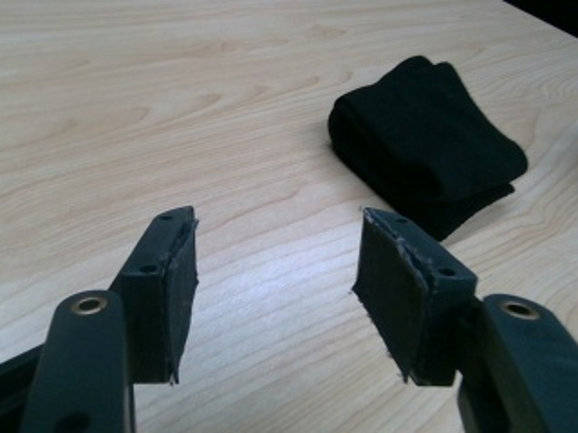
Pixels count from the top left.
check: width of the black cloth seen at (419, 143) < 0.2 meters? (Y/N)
Y.

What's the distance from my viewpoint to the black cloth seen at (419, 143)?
200 millimeters.

